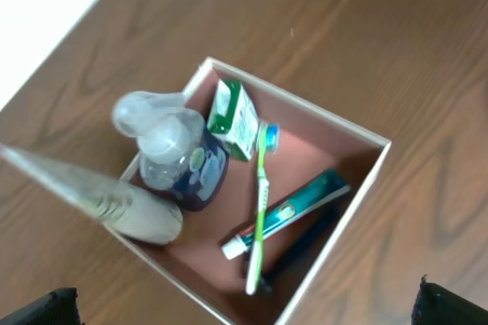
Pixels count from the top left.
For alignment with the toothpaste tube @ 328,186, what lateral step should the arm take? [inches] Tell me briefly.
Around 3.7 inches right.
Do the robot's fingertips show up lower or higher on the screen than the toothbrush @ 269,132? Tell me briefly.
The robot's fingertips are lower in the frame.
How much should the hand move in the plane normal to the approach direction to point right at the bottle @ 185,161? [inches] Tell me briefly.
You'd move 1.9 inches left and 2.0 inches down.
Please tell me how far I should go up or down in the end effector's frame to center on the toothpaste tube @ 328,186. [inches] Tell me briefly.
The gripper should go 3.8 inches down.
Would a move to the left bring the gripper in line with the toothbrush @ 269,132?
no
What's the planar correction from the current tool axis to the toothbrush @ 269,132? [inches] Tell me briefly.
You'd move 1.3 inches right and 2.0 inches down.
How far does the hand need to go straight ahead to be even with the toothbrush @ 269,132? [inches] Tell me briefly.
12.0 inches forward.
